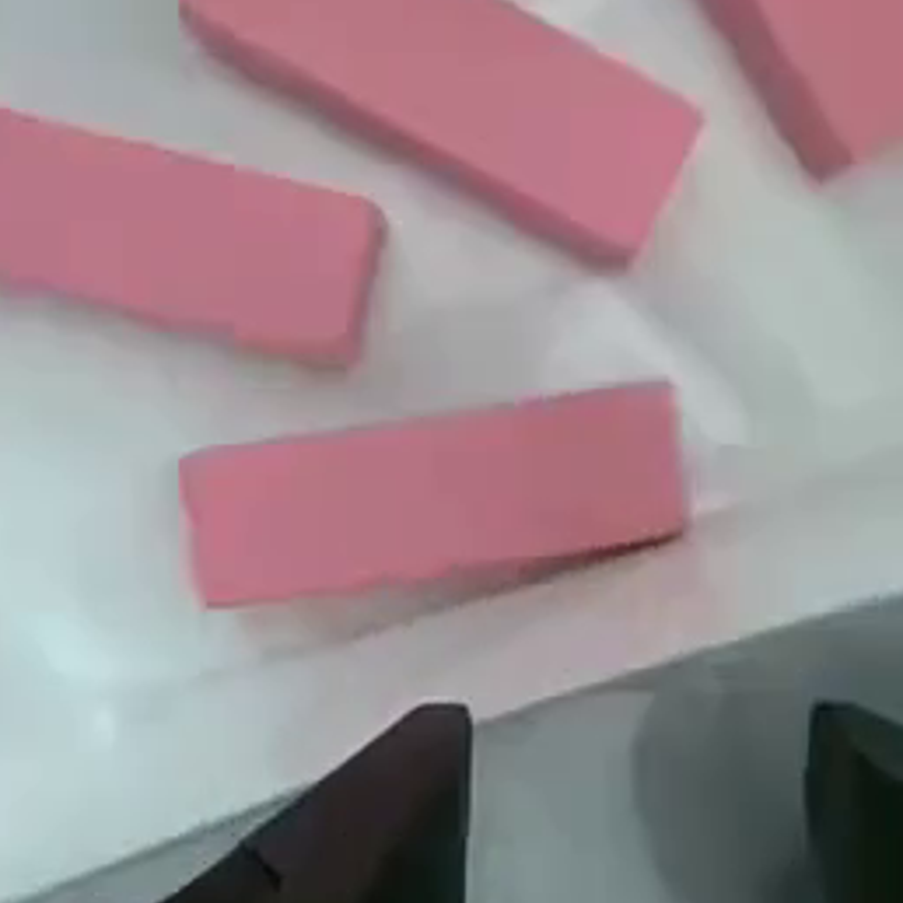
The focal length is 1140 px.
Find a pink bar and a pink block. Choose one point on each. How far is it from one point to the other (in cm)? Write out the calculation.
Pink bar: pixel (355, 26), depth ≈ 16.8 cm
Pink block: pixel (12, 201), depth ≈ 17.4 cm
Offset in the image plane ≈ 5.9 cm
Depth offset = 17.4 − 16.8 = 0.6 cm
Distance = √(offset in the image plane² + depth offset²) = √(5.9² + 0.6²) = 5.9 cm
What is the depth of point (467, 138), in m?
0.170
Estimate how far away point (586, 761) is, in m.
0.199
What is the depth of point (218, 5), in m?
0.169
